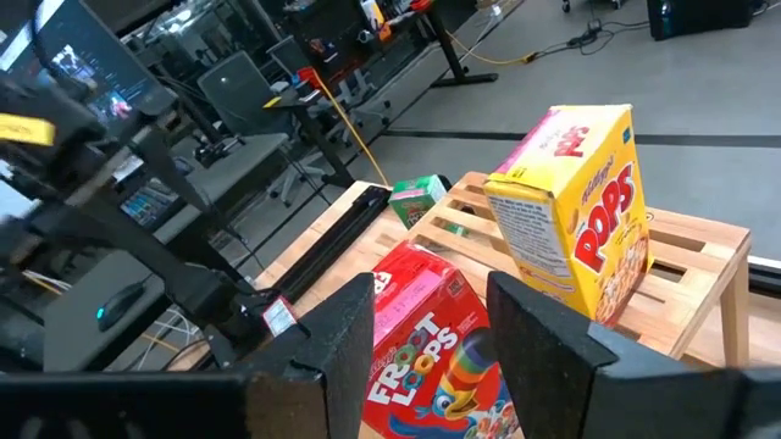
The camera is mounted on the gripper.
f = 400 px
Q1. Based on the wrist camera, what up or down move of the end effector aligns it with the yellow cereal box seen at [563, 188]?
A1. 0.3 inches up

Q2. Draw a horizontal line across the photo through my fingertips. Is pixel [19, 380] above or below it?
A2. Below

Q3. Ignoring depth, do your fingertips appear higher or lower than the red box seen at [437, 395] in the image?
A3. Higher

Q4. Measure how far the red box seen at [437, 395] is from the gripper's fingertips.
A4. Approx. 3.9 inches

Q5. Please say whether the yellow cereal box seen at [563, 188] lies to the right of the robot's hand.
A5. Yep

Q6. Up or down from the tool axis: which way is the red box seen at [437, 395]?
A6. Down

